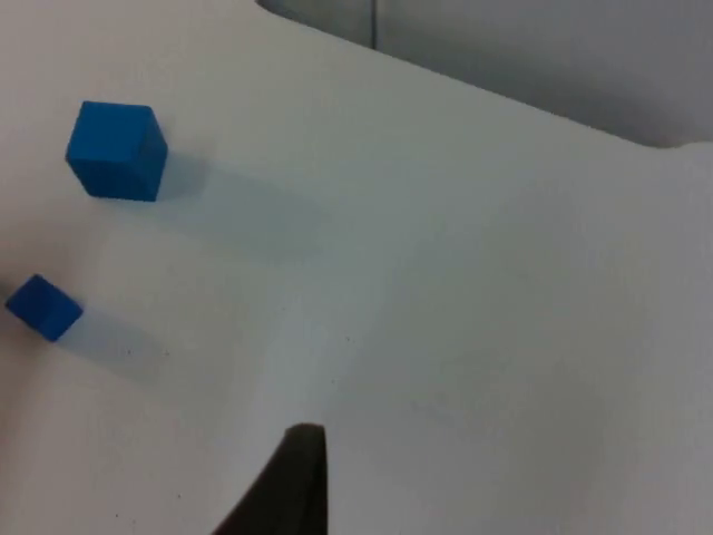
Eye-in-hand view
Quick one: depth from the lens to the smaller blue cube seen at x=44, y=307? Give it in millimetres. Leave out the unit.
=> 438
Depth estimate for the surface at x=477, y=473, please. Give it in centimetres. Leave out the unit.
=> 41.9
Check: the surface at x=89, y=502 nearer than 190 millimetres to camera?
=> No
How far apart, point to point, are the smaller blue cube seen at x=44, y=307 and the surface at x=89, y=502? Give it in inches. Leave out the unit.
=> 5.0
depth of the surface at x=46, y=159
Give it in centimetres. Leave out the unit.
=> 52.8
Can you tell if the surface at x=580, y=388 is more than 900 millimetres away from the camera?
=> No
